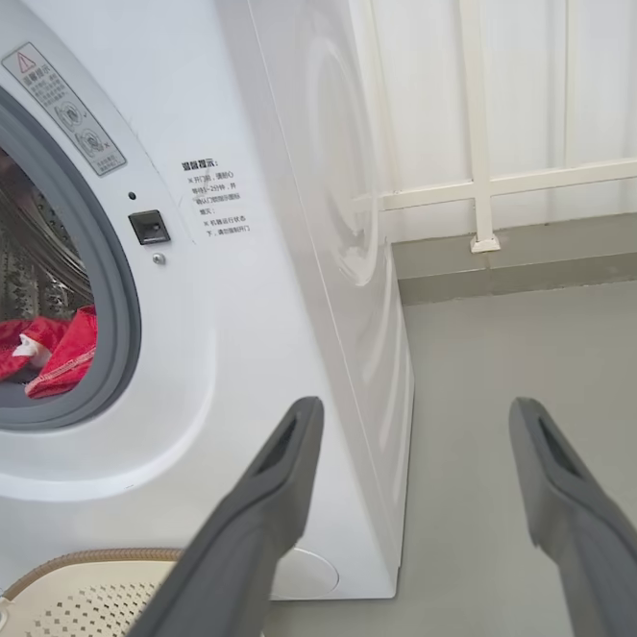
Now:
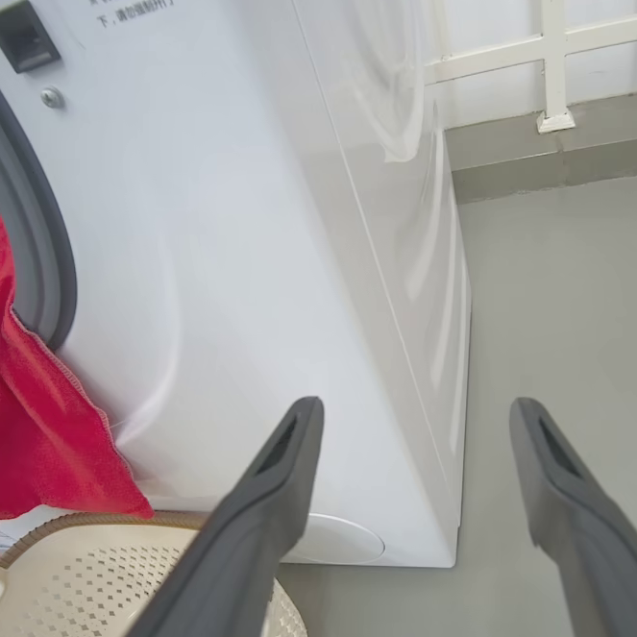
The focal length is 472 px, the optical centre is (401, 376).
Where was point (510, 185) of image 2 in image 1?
[449, 292]
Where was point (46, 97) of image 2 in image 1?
[155, 258]
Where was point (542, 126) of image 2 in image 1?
[474, 247]
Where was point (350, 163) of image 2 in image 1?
[330, 299]
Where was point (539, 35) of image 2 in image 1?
[470, 180]
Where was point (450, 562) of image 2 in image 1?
[392, 593]
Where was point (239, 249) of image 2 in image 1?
[262, 349]
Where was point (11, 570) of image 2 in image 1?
[13, 602]
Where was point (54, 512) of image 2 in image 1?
[58, 551]
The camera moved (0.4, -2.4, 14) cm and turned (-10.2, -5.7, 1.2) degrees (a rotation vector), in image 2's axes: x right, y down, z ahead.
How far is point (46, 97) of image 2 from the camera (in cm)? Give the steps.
Match in image 1: (155, 258)
Lens distortion: too large to triangulate
Depth ≈ 18.9 cm
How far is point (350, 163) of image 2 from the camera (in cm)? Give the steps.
Match in image 1: (330, 299)
Lens distortion: small
Without the rotation = (330, 299) rotated by (10.2, 5.7, -1.2) degrees = (373, 212)
Shift in y = 212 − 163 = 49 px
Pixels from centre = 212 − 376 = -164 px
Depth = (focal length × move down − pixels from centre × move ahead) / shift = (472 × (-2.4) − (-164) × 14) / 49 = (-1132.8 − (-2296)) / 49 = 1163.2 / 49 = 23.7 cm
